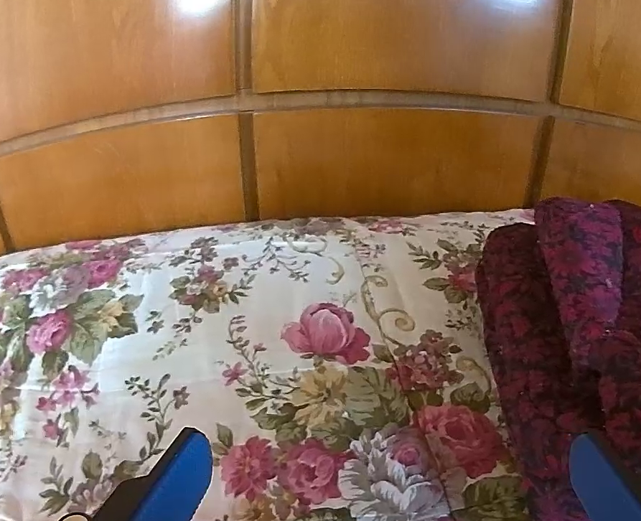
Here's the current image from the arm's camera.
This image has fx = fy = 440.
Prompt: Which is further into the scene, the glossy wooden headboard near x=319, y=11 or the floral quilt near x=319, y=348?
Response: The glossy wooden headboard.

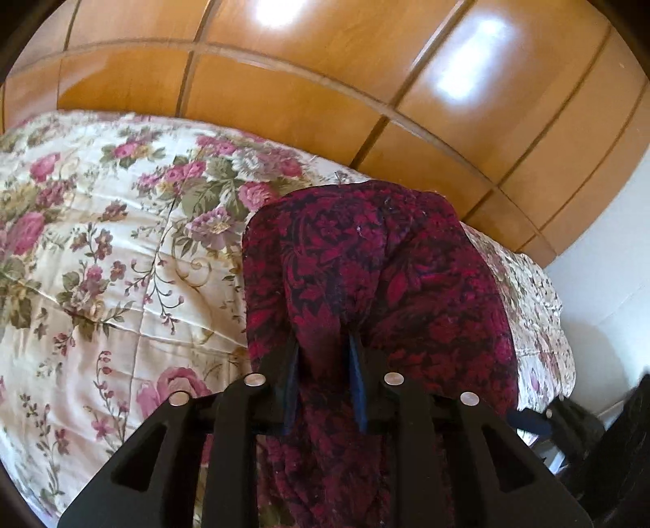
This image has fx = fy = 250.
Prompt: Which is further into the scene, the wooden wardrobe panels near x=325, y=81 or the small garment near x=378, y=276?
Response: The wooden wardrobe panels.

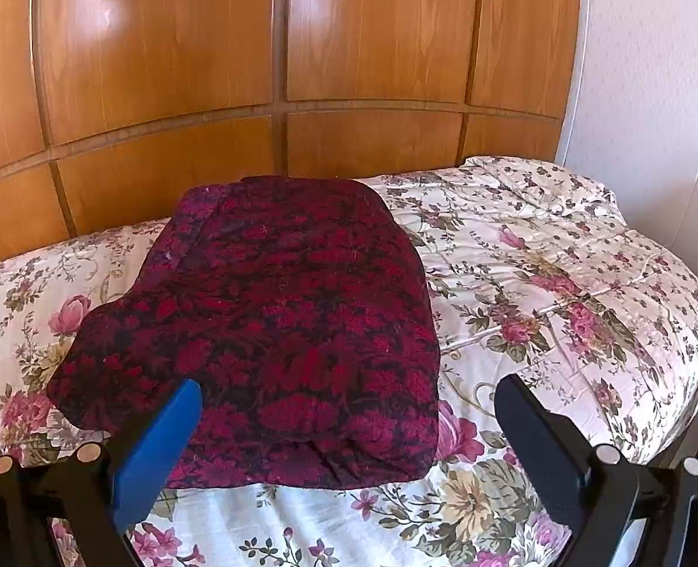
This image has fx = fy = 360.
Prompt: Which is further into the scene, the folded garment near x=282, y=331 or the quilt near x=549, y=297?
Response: The quilt.

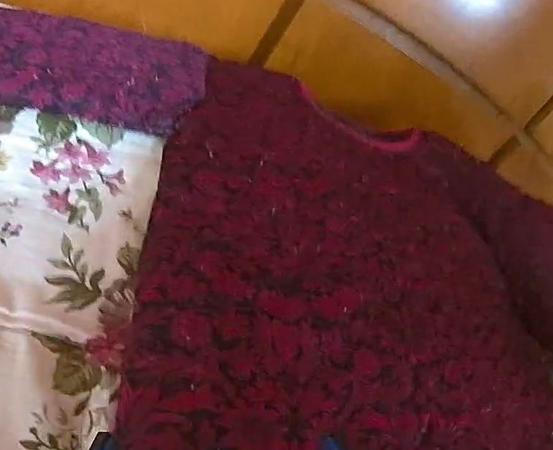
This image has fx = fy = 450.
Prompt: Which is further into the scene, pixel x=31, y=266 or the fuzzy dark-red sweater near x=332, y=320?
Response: The fuzzy dark-red sweater near x=332, y=320.

